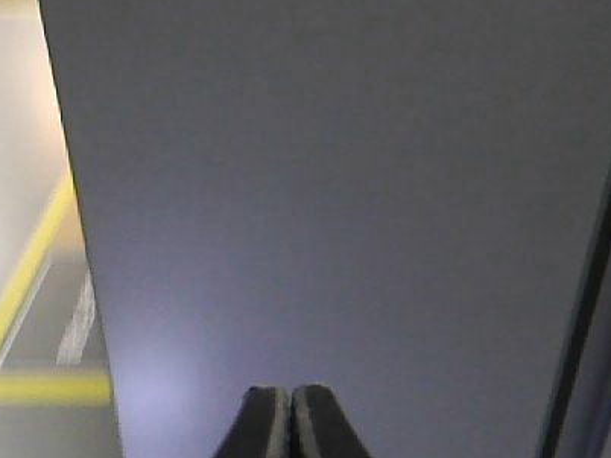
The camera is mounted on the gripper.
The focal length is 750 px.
(1) Would you say the fridge at (353, 171) lies more than 10 inches from where the camera is? Write 1 for yes and 0 for no.
Solution: 1
(2) distance camera the spot at pixel (487, 370)
Answer in inches. Just the number.
Solution: 24.3
(3) How much is the distance from the spot at pixel (519, 340) to the fridge at (353, 171) (inches)? Just the number.
Solution: 8.1
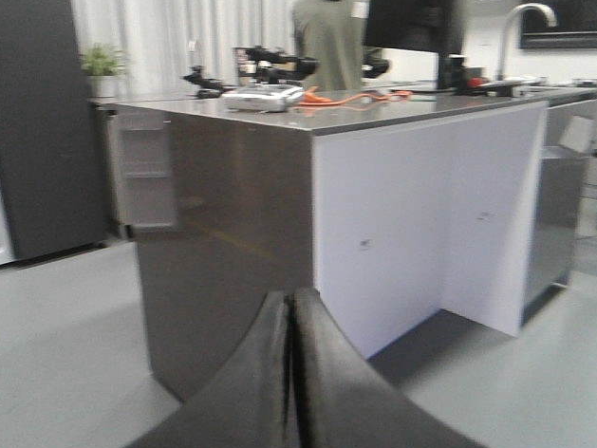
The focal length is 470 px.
(4) Would you say the spot at pixel (451, 160) lies more than 140 inches from where the camera is? Write 1 for yes and 0 for no.
Solution: 0
(5) distance camera the tall dark grey fridge at (34, 121)
Answer in inches. Just the number.
Solution: 90.1
(6) How much is the distance from the person at (330, 40) to the spot at pixel (428, 20) (inches)? Just the number.
Solution: 14.5
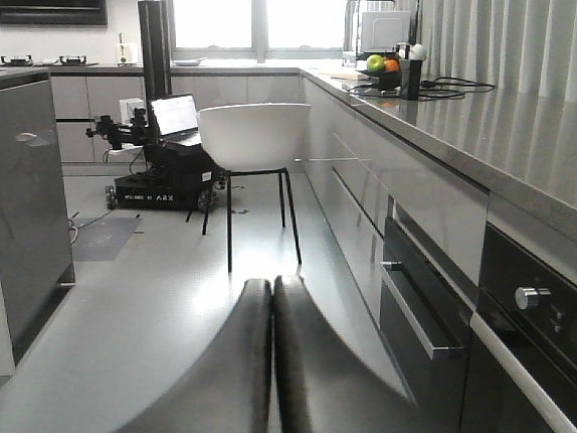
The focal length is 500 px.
(7) Would you say the spot at pixel (436, 213) lies more than 71 inches from where the camera is? Write 1 for yes and 0 for no.
Solution: 0
(8) distance camera the spot at pixel (20, 391)
Answer in inches. Just the number.
Solution: 60.5
(9) How much is the distance from the spot at pixel (412, 315) to the spot at pixel (22, 113) (inches)? Just the number.
Solution: 55.9
